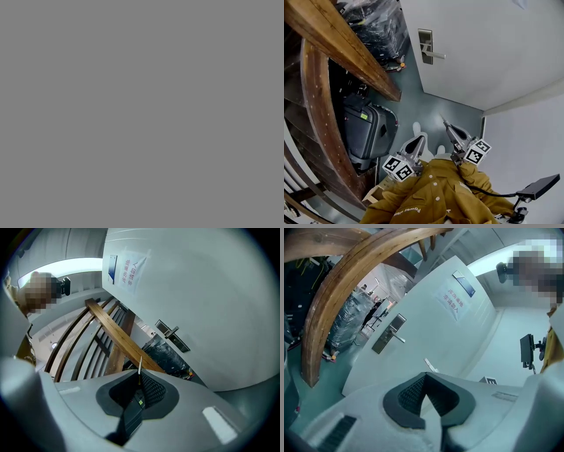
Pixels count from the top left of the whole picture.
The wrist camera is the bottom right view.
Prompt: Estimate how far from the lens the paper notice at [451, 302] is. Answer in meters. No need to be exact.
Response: 0.56 m

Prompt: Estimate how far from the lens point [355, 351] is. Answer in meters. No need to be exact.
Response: 1.33 m

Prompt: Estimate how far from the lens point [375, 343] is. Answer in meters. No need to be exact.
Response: 0.49 m

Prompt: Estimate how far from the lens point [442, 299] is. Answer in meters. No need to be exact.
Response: 0.54 m

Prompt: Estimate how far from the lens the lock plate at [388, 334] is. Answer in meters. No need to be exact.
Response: 0.50 m

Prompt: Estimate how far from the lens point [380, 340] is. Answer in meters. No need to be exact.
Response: 0.49 m

